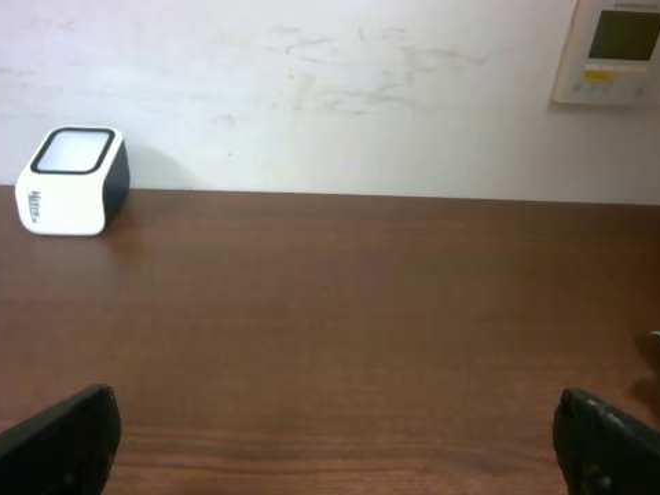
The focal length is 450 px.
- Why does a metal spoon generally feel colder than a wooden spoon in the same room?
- Metal conducts heat away from the hand more quickly than wood does.
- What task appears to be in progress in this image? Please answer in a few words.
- No clear task; the gripper is open and empty.
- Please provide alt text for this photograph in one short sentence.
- An open gripper faces a mostly bare brown wooden surface beside a white wall.
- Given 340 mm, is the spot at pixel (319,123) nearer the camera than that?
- No
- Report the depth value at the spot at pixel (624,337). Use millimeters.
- Roughly 385 mm.
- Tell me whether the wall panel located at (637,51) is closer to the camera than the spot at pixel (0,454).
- No
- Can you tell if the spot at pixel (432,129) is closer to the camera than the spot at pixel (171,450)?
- No
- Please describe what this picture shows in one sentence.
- A dark brown wooden surface stands against a scuffed white wall, with a small white and black device at the left, a wall-mounted control unit with a screen at the upper right, and dark gripper tips at the lower corners.
